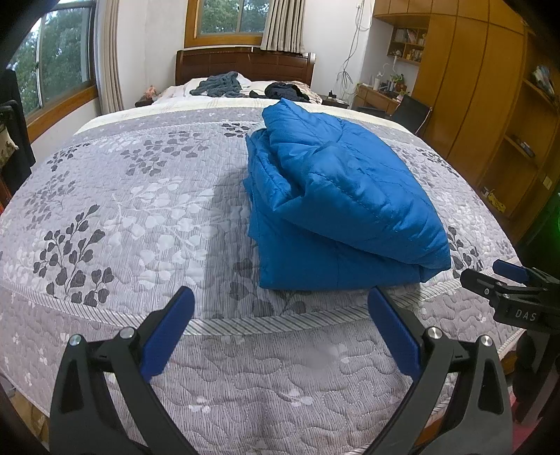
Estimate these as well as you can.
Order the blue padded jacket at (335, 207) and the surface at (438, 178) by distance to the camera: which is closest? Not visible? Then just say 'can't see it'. The blue padded jacket at (335, 207)
